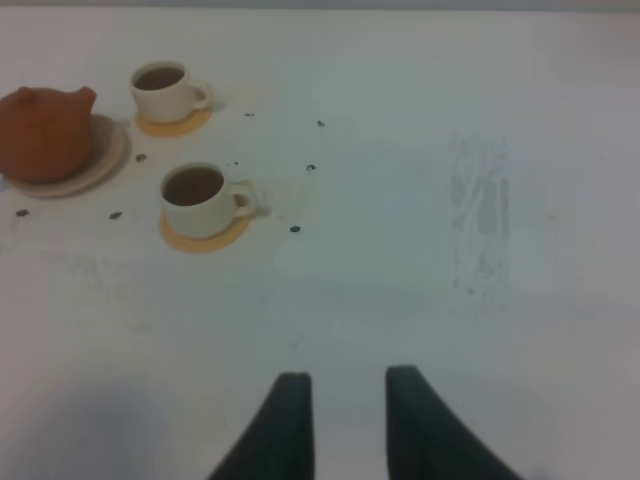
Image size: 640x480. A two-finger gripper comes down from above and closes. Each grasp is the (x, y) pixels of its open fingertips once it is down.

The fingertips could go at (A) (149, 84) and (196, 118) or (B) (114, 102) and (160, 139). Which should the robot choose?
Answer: A

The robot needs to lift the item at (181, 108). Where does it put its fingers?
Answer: [[128, 106], [220, 93]]

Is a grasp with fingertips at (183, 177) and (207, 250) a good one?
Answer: Yes

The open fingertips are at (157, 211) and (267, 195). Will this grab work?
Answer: Yes

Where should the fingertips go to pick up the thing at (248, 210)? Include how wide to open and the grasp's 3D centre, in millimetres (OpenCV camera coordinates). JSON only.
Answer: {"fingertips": [[154, 226], [264, 193]], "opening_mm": 90, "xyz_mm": [-88, -25, 483]}

